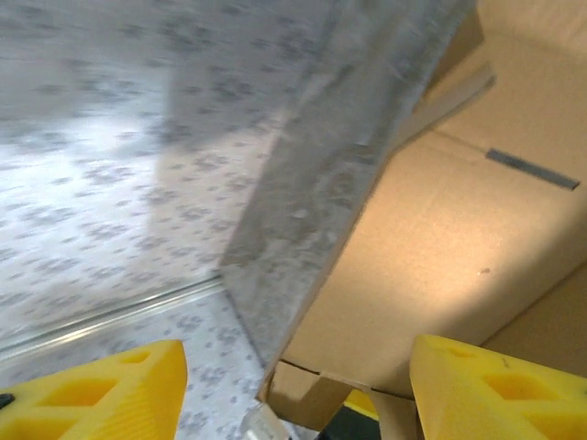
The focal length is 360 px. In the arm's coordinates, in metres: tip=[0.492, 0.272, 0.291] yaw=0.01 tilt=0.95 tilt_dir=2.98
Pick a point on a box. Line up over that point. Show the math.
Box: at (465, 249)
Going straight down, the gripper lands at: (583, 213)
Gap right in the picture ~ -0.051 m
Gap up in the picture ~ -0.030 m
Picture right, in the arm's axes = (cos(yaw), sin(yaw)) = (cos(0.01), sin(0.01)) = (1.000, 0.010)
Picture up, in the arm's axes = (-sin(yaw), cos(yaw)) = (-0.010, 1.000)
Move = gap right * picture right + gap up * picture up = -0.051 * (1.000, 0.010) + (-0.030) * (-0.010, 1.000) = (-0.051, -0.031) m
Goal = tip + move = (0.492, 0.272) + (-0.051, -0.031) = (0.441, 0.241) m
Length of the move = sqrt((-0.051)**2 + (-0.031)**2) = 0.060 m
Already lined up (within 0.02 m)? 0.060 >= 0.02, so no
